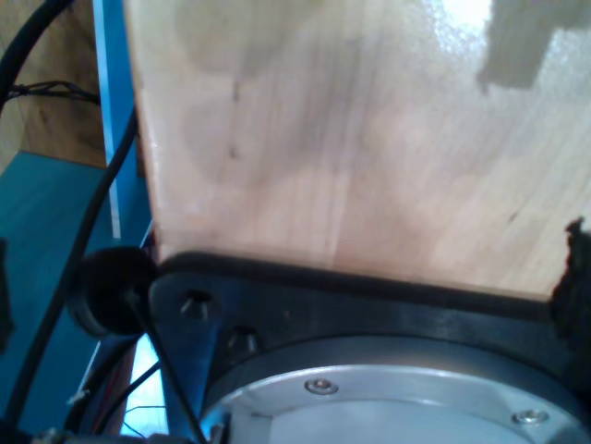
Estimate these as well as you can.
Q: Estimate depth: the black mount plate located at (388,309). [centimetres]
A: The z-distance from the camera to the black mount plate located at (388,309) is 13.1 centimetres.
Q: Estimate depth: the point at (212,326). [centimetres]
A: The z-distance from the camera to the point at (212,326) is 14.3 centimetres.
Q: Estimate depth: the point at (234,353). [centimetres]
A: The z-distance from the camera to the point at (234,353) is 15.0 centimetres.
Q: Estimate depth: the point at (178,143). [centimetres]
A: The z-distance from the camera to the point at (178,143) is 11.1 centimetres.
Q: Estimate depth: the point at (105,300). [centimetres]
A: The z-distance from the camera to the point at (105,300) is 14.1 centimetres.
